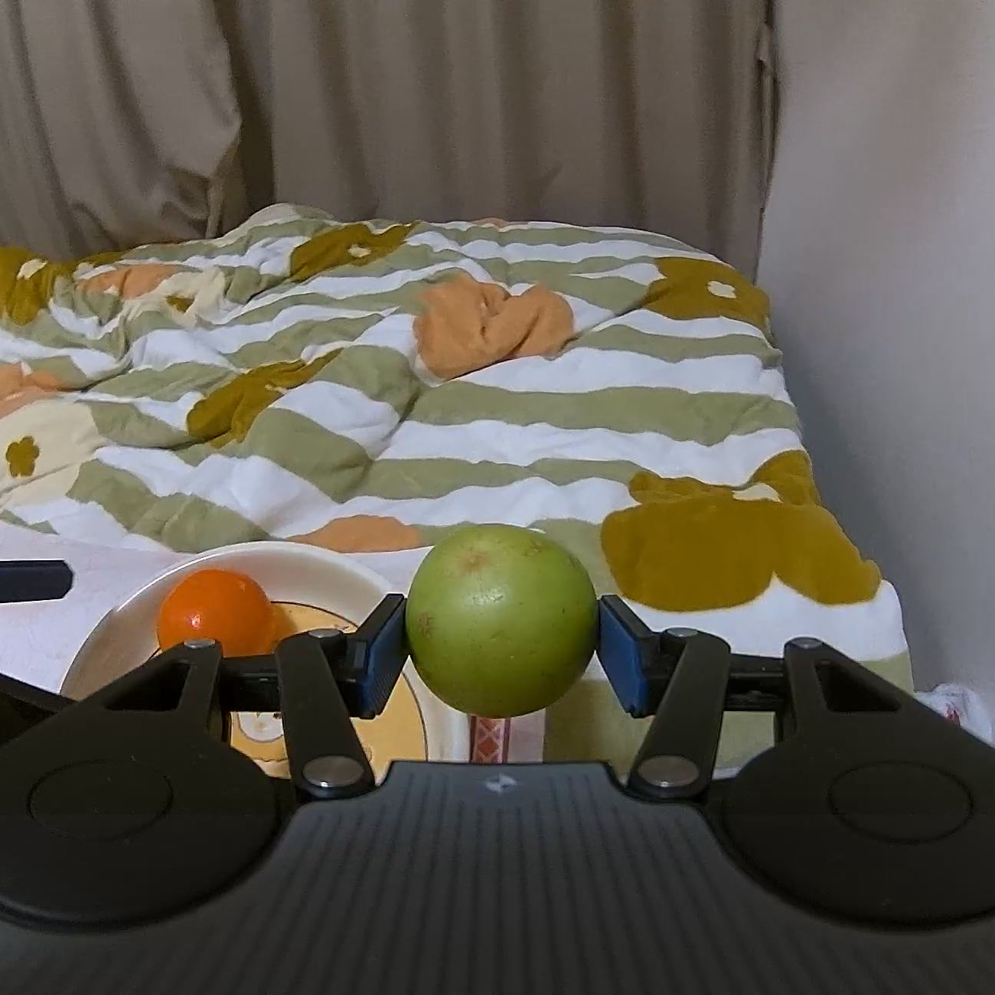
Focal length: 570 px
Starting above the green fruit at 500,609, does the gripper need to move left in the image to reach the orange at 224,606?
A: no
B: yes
B
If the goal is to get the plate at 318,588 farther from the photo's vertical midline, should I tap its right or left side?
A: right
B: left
A
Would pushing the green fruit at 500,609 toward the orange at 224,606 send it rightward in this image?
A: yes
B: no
B
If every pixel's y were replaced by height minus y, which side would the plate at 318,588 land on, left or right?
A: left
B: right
A
